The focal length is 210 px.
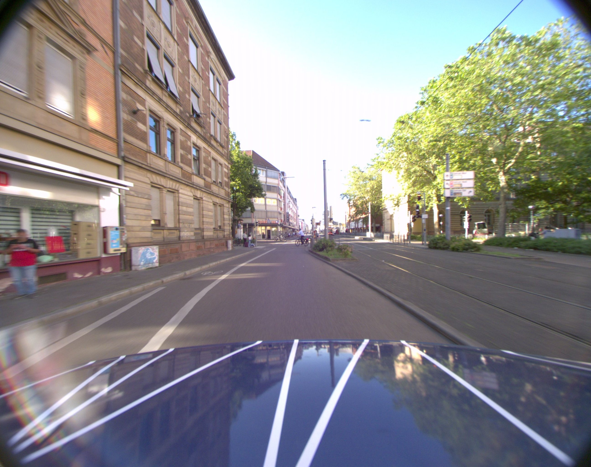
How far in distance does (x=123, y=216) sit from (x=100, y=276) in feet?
8.15

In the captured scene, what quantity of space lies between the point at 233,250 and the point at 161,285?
11834mm

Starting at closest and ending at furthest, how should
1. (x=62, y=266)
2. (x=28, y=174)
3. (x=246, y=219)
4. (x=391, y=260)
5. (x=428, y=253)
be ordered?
(x=28, y=174) → (x=62, y=266) → (x=391, y=260) → (x=428, y=253) → (x=246, y=219)

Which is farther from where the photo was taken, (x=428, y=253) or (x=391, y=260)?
(x=428, y=253)

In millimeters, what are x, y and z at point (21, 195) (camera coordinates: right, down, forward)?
(-7428, -1092, 5596)

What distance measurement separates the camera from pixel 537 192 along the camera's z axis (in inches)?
914

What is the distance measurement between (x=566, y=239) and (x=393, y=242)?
11.3 meters

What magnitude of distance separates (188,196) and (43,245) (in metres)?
7.10

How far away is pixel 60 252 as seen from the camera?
6.78m

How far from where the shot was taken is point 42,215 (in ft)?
22.4

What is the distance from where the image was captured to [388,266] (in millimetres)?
8280

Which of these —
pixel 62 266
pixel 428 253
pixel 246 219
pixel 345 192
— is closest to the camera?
pixel 62 266

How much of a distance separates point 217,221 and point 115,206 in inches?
363

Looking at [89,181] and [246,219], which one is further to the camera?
[246,219]

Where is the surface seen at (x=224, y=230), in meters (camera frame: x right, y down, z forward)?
(-6.48, -0.47, 18.53)

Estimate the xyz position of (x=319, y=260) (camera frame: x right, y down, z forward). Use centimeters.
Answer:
(121, 133, 1096)

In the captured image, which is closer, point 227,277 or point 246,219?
point 227,277

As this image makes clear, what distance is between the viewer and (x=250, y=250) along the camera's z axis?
19.1 metres

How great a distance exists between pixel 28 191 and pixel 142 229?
13.0 feet

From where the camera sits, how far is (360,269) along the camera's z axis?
790cm

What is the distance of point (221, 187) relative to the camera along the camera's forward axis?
729 inches

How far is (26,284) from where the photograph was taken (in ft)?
16.8

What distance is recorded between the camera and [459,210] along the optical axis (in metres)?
35.4
